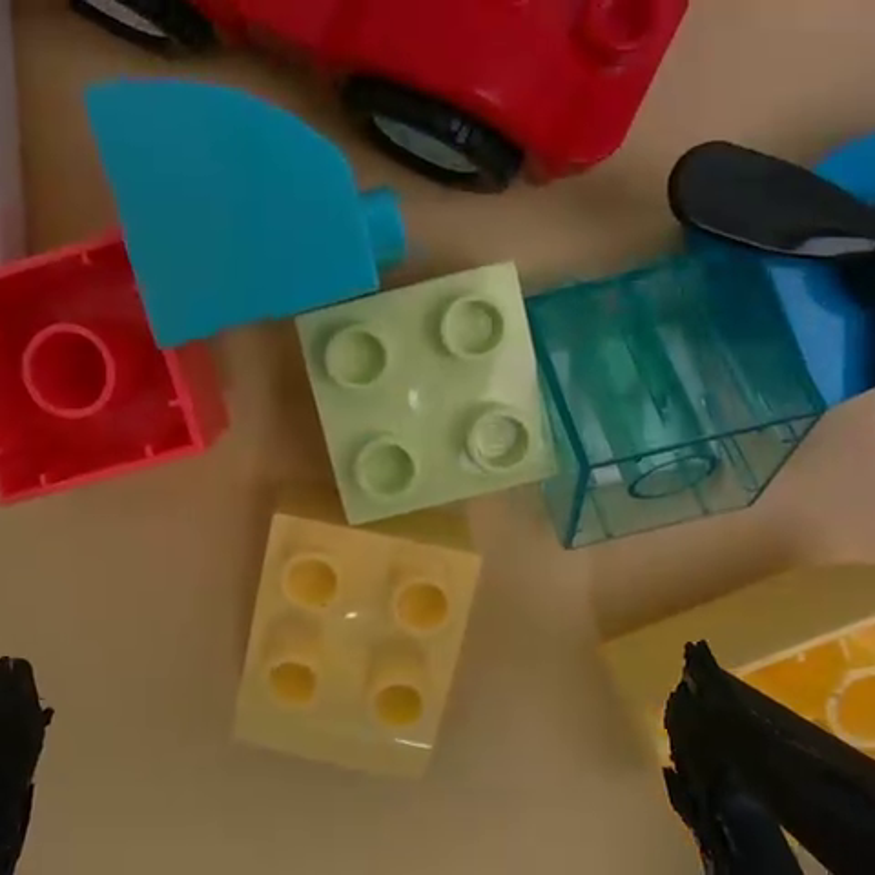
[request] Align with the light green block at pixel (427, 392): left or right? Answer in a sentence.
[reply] Aligning the TCP with the light green block at pixel (427, 392) requires a shift to the right.
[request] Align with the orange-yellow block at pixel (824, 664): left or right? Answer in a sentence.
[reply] Aligning the TCP with the orange-yellow block at pixel (824, 664) requires a shift to the right.
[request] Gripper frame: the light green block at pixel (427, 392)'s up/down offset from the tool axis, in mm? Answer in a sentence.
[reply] Looking through the wrist camera, the vertical separation between the gripper's forward line and the light green block at pixel (427, 392) is 35mm up.
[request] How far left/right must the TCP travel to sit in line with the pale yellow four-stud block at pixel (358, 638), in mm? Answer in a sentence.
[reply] The sideways correction needed to align the end effector with the pale yellow four-stud block at pixel (358, 638) is 1mm to the right.
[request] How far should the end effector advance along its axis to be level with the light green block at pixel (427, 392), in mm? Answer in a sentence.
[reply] Along the tool axis, the light green block at pixel (427, 392) sits beyond the tool tip by 25mm.
